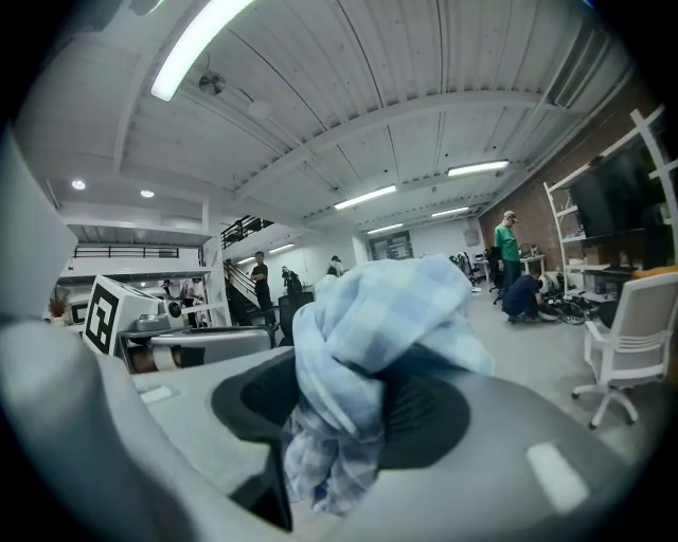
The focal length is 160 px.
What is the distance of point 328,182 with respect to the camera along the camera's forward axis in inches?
113.89

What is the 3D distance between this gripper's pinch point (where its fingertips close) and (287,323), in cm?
216.1

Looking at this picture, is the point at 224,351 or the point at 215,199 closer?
the point at 224,351

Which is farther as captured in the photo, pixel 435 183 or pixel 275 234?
pixel 275 234

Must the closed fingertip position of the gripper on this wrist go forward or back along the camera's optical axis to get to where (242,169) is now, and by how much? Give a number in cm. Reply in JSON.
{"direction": "forward", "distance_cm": 191.4}

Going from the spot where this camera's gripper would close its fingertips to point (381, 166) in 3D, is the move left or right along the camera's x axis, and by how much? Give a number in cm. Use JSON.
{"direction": "right", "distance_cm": 76.3}

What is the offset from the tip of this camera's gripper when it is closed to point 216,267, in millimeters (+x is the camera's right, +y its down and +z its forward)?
(-1634, -113, 1700)

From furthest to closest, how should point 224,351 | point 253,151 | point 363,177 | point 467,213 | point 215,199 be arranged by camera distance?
point 467,213 > point 363,177 > point 215,199 > point 253,151 > point 224,351

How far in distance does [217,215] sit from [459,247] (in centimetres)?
618.1

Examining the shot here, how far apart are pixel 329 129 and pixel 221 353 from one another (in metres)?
2.444

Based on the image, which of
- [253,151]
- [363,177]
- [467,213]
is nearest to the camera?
[253,151]

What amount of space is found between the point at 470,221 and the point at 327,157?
4.776 meters

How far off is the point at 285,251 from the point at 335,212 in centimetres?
215.3

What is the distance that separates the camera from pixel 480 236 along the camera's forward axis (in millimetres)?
4106

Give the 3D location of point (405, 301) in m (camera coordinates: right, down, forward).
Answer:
(0.027, 0.012, 0.064)

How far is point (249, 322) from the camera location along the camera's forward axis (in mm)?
2235

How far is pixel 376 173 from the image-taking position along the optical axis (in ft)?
9.091

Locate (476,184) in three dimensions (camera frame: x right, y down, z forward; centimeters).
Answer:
(357.9, -231.0, 317.0)

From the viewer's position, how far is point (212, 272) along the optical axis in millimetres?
1873

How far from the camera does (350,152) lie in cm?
216.1

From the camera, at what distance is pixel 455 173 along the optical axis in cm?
222.0

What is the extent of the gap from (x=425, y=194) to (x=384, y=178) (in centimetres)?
154.3

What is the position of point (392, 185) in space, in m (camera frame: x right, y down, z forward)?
(0.913, -1.526, 2.563)

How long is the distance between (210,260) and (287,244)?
311.6 cm

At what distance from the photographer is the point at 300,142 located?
164.9 cm

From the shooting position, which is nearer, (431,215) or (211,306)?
(211,306)

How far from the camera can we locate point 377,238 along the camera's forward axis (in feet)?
16.449
